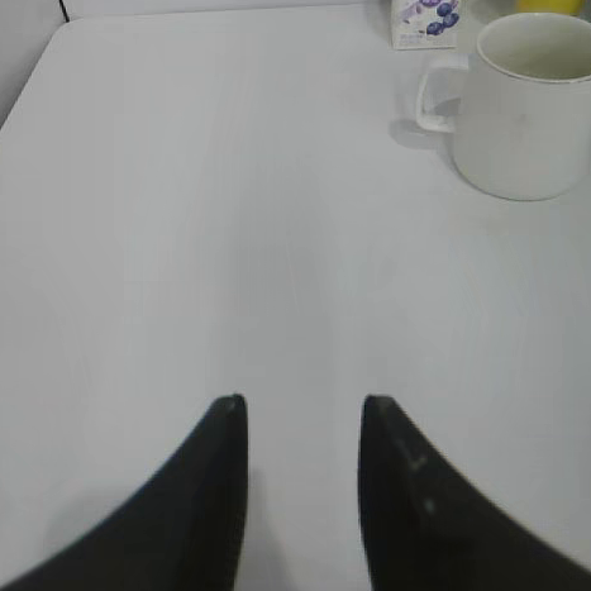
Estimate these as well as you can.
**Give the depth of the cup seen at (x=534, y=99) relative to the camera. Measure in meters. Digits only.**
0.359

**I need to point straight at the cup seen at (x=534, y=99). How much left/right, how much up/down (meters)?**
right: 0.138, then up: 0.038

